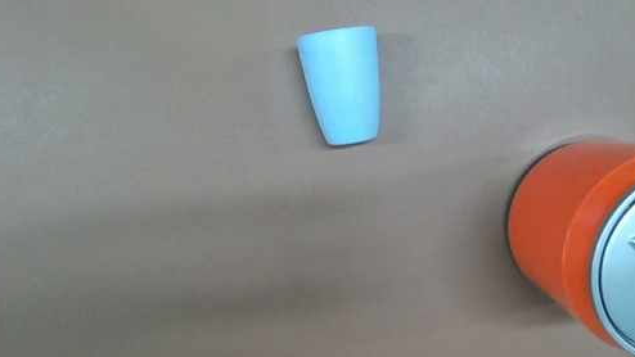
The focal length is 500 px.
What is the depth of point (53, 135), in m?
0.54
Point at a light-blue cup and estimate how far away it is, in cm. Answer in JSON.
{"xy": [341, 60], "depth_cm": 46.1}
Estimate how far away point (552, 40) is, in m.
0.53
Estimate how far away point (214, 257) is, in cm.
57.6
